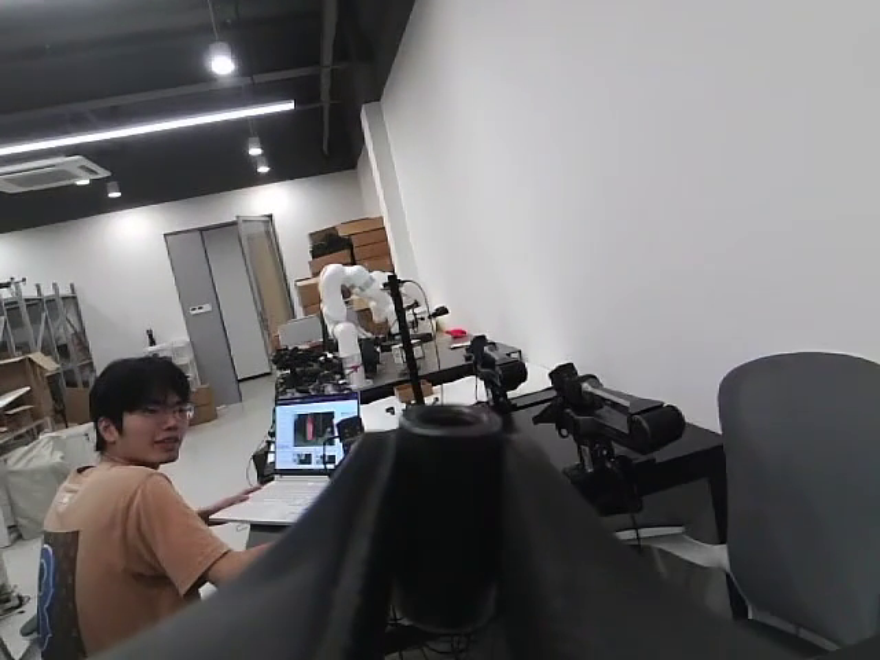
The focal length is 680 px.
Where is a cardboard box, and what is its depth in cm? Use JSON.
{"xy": [362, 226], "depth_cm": 614.4}
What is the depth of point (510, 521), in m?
0.101
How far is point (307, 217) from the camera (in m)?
7.445
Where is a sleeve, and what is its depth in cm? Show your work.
Pixel: (179, 543)
Edge pixels: (135, 496), (204, 574)
Size in pixels = √((204 - 135)² + (574 - 496)²) = 104 px
True size ≈ 22.7 cm
Distance from the camera = focal length · true size / size in pixels = 680 · 22.7 / 104 = 148.4 cm
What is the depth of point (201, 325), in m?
7.200
